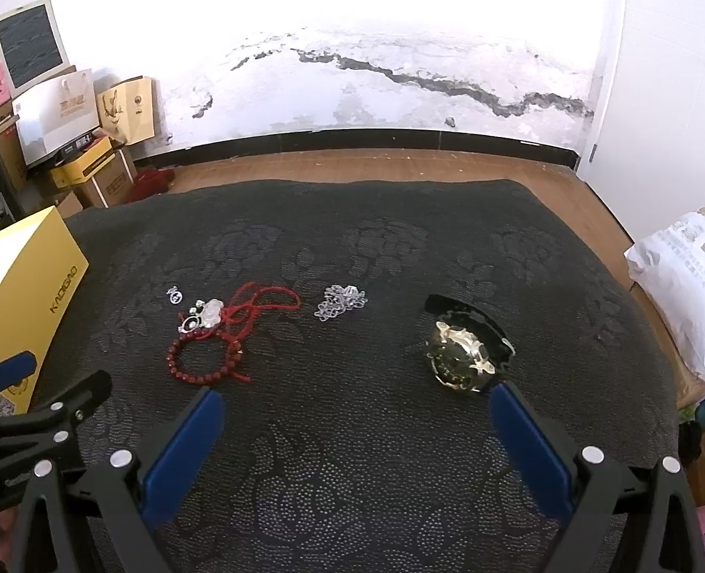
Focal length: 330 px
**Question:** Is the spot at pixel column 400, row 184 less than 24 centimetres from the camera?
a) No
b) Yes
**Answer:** a)

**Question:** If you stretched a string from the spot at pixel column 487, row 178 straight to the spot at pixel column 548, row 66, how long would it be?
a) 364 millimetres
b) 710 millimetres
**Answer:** b)

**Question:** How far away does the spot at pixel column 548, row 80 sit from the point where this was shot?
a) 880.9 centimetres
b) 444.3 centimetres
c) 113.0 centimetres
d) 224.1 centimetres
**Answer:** c)

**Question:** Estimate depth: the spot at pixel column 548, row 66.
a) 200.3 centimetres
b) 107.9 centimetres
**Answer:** b)

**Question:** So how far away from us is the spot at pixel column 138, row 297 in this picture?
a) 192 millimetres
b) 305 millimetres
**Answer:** b)

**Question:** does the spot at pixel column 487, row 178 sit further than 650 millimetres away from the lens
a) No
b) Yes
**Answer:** b)

